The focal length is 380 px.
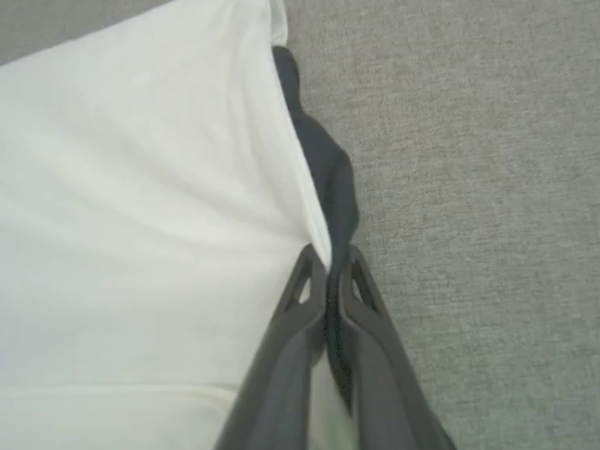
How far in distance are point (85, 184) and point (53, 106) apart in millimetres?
44

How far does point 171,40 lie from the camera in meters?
0.165

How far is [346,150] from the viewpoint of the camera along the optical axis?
0.135m

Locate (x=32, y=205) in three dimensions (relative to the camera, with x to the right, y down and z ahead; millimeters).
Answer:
(-112, -8, 161)

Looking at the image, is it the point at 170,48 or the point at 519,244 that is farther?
the point at 170,48

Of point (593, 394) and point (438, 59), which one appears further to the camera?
point (438, 59)

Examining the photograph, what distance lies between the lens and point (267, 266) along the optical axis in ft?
0.441

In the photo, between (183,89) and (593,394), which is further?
(183,89)

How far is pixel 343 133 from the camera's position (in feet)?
0.450

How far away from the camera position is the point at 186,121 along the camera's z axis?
0.504 feet

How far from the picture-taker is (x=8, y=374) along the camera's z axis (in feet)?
0.487

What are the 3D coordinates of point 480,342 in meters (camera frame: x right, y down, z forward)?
(0.055, 0.036, 0.113)

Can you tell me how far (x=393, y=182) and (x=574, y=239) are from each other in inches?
2.30

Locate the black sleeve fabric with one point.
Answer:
(328, 167)

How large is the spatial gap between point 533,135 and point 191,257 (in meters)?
0.127

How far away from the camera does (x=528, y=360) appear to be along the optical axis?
11.0cm

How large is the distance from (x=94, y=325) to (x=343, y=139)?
0.378ft

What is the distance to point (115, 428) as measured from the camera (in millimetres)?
134
